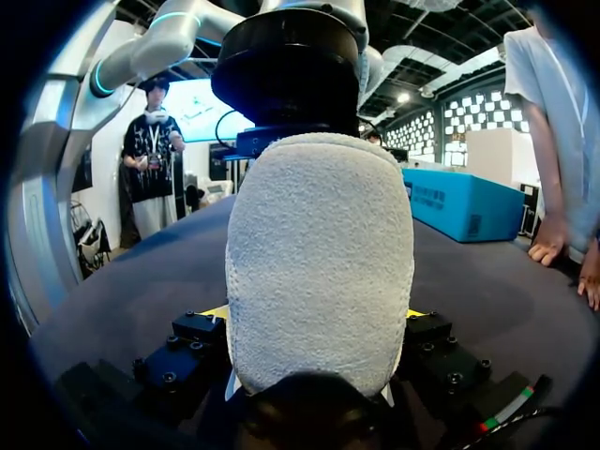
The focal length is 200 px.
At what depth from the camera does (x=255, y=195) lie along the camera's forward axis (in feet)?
0.203

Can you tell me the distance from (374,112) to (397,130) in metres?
1.112

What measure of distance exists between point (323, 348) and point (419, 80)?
6.827 metres

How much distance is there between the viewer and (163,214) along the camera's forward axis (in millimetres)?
1064

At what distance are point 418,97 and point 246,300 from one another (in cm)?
717.0

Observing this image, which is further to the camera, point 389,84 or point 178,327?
point 389,84

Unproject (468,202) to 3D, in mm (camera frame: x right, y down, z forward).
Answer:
(307, -56, 300)

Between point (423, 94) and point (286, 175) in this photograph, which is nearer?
point (286, 175)

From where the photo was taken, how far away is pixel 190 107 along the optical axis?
4.338 ft

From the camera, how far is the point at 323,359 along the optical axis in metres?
0.051

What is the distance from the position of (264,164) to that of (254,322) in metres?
0.052

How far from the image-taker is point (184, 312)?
0.454 feet

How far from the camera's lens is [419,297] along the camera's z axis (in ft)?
0.576

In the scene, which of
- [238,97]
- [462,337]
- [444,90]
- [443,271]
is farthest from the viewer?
[444,90]

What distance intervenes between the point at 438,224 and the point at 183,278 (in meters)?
0.500

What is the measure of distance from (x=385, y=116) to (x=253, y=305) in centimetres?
789.9

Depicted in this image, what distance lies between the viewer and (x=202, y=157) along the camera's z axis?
3812 millimetres

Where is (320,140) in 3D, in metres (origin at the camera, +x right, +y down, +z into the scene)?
(0.002, -0.032, 0.065)

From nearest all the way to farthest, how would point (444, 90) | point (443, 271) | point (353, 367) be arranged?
point (353, 367) → point (443, 271) → point (444, 90)

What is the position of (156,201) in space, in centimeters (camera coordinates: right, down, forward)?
(-100.6, -18.8, 96.1)

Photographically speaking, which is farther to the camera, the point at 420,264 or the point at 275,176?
the point at 420,264

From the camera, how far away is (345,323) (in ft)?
0.178

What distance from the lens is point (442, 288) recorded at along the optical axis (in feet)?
0.613
